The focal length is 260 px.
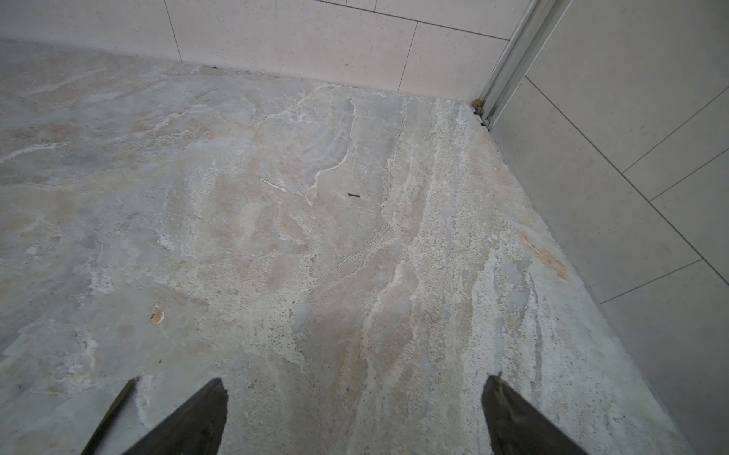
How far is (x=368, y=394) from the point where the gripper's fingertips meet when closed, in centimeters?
6.8

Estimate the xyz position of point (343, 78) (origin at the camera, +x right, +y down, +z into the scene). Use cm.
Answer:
(-1.6, -22.6, 38.2)

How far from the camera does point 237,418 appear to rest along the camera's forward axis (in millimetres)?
135

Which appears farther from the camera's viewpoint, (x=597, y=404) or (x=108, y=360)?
(x=597, y=404)

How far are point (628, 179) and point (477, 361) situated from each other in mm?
247

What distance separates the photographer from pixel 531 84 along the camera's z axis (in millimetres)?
365

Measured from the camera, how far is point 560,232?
1.046 ft

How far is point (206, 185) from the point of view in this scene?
0.219 metres

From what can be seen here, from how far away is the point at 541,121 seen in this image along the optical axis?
13.67 inches

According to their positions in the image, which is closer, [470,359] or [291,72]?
[470,359]

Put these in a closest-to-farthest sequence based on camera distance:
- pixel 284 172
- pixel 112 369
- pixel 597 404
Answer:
1. pixel 112 369
2. pixel 597 404
3. pixel 284 172

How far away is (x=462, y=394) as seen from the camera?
160mm

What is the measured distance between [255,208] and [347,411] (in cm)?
15.6

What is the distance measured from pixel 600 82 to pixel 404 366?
1.174 ft

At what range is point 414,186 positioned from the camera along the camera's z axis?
0.263 m

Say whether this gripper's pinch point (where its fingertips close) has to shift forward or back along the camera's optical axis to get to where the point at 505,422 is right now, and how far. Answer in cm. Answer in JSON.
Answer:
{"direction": "back", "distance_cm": 2.0}

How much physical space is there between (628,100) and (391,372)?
34.3cm

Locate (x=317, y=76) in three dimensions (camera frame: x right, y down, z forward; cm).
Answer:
(-5.3, -22.6, 37.7)

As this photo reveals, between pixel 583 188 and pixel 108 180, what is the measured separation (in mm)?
472

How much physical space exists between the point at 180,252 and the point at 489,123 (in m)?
0.468

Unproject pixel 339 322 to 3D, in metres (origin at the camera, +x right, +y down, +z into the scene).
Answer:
(-0.010, 0.052, 0.173)

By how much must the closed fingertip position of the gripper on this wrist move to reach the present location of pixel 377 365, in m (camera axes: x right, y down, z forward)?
(0.016, 0.024, 0.067)

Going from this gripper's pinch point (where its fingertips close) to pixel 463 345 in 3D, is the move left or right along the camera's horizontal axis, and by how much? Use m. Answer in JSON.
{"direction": "right", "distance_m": 0.077}

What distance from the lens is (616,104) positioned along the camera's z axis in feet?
0.876

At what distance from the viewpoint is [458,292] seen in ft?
0.659

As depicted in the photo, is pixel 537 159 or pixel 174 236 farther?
pixel 537 159

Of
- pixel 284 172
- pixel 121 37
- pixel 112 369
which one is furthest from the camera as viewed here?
pixel 121 37
